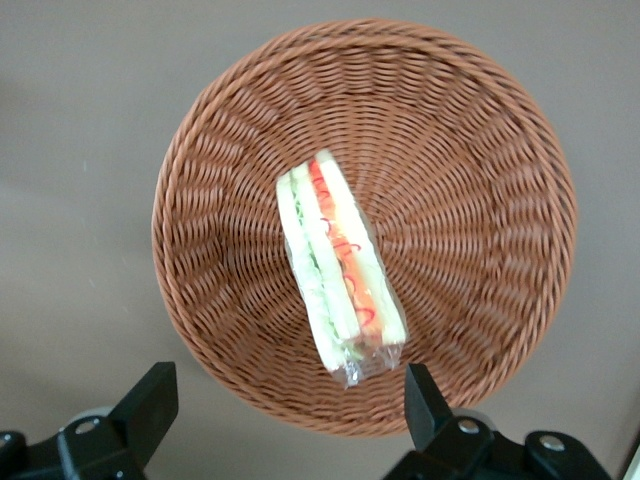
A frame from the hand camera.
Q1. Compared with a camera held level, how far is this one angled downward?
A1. 82 degrees

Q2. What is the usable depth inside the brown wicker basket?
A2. 4.8 cm

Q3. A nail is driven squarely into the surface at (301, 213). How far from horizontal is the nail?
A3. 42 degrees

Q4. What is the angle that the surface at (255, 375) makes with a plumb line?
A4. 31 degrees

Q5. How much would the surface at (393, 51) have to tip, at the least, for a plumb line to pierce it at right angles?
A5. 65 degrees

